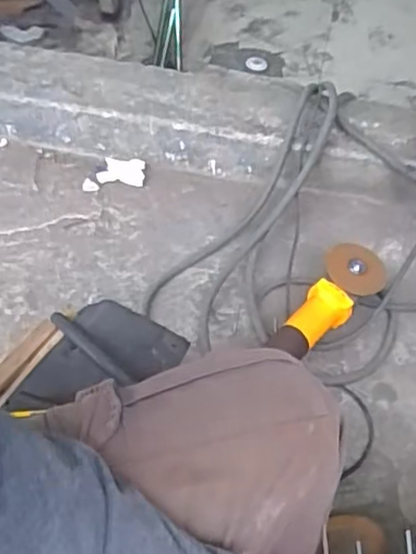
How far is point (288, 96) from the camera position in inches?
44.01

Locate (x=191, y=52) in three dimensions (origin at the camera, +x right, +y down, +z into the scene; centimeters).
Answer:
(-3.4, -63.4, 191.7)

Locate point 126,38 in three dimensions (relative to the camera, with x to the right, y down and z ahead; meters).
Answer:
(-0.223, -0.674, 1.947)

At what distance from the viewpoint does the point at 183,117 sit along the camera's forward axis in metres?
1.127

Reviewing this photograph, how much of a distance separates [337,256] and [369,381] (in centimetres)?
20.4

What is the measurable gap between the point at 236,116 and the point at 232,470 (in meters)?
0.851

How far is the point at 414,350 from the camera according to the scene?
941mm

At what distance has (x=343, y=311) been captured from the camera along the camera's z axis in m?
0.918

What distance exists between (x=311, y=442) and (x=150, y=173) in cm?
87.5

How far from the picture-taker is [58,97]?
114.3cm

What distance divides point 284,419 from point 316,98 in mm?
860

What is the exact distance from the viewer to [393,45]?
1.898 m

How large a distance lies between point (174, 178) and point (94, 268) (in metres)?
0.236

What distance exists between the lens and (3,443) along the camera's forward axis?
31.1 cm

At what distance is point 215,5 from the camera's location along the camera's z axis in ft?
6.699

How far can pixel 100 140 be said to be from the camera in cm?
117.0

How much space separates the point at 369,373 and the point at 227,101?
0.541 m

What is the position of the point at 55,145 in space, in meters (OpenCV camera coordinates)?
(-0.272, -0.230, 1.210)
